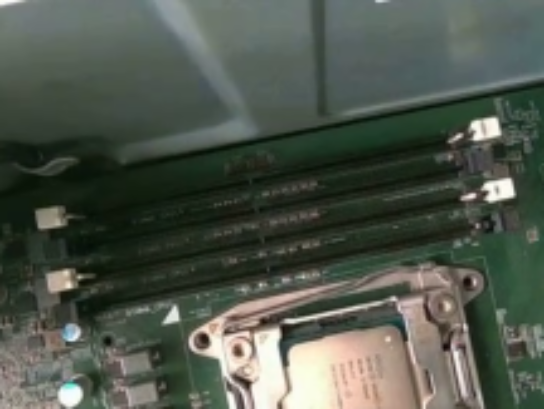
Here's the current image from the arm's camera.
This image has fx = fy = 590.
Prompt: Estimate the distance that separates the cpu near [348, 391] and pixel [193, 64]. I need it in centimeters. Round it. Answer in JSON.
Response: {"estimate_cm": 12}

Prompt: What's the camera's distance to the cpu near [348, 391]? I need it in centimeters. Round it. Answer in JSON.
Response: {"estimate_cm": 19}

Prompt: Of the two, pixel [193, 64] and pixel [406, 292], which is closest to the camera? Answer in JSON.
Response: {"estimate": "pixel [193, 64]"}

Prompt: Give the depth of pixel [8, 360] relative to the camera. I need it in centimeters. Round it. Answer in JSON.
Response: {"estimate_cm": 21}

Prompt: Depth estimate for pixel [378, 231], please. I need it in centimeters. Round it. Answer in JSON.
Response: {"estimate_cm": 20}

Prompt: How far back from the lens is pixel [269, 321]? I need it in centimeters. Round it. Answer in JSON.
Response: {"estimate_cm": 20}

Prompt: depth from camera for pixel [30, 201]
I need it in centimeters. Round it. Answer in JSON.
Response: {"estimate_cm": 22}

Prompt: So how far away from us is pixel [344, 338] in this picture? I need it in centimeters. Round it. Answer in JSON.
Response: {"estimate_cm": 19}

